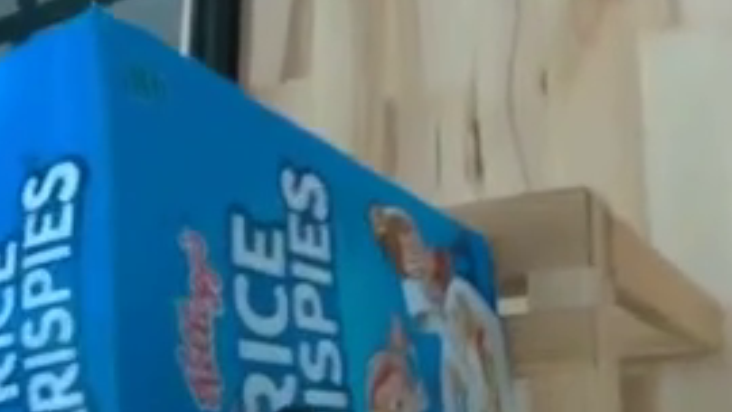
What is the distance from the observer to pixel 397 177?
450 millimetres

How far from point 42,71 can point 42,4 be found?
7.575ft

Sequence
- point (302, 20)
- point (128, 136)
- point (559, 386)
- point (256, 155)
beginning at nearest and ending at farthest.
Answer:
point (128, 136) → point (256, 155) → point (559, 386) → point (302, 20)

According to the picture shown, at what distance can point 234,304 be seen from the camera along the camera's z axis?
116 millimetres

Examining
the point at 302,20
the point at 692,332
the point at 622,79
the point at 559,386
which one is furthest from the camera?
the point at 302,20

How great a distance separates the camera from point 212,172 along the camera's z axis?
12.0 centimetres

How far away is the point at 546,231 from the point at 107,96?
0.12 m

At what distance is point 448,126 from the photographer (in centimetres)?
43.9

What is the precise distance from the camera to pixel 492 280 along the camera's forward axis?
0.667ft

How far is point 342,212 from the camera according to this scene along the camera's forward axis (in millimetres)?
148

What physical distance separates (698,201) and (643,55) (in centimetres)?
7.3

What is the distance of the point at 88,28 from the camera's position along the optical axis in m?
0.11

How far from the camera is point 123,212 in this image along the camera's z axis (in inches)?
4.10

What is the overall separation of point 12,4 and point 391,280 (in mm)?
2393

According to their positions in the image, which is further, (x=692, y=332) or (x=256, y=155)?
(x=692, y=332)

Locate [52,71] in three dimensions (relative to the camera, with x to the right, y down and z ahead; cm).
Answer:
(-3.6, -1.5, 10.9)

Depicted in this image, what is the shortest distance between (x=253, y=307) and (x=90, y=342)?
27 mm

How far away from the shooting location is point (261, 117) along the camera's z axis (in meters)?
0.13

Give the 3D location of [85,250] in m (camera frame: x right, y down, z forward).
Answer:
(-0.030, 0.005, 0.101)

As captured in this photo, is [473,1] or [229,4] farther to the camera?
[229,4]

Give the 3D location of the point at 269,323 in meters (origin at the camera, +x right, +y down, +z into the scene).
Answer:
(-0.013, 0.016, 0.122)

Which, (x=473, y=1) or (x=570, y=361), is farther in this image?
(x=473, y=1)
